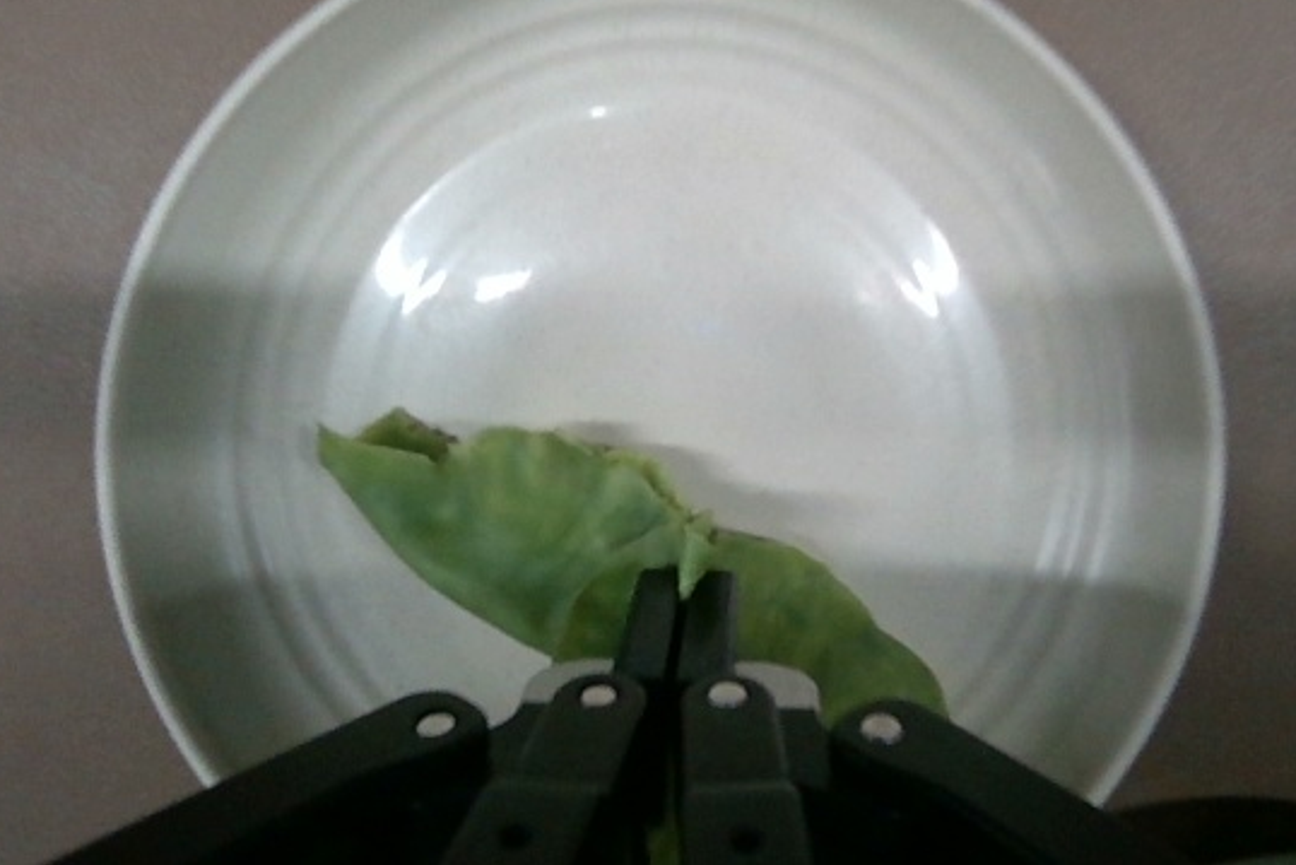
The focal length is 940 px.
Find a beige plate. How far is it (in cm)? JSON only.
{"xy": [1123, 319], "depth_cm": 17.2}
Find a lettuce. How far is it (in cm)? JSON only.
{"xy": [572, 545], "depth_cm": 15.6}
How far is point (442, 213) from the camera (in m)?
0.182
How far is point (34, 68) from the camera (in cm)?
18.6
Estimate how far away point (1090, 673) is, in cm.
17.4
